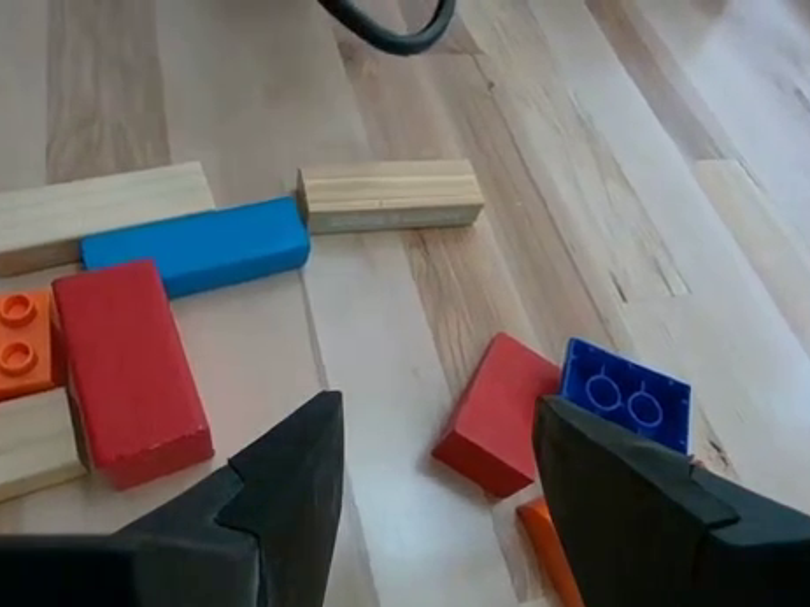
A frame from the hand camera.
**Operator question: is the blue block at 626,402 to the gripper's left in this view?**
no

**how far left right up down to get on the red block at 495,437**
right by 0.9 in, down by 1.7 in

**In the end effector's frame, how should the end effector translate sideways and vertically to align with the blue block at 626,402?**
right by 2.9 in, down by 1.7 in

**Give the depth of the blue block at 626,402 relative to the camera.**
7.9 in

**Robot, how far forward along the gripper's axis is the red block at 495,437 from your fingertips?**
2.3 in

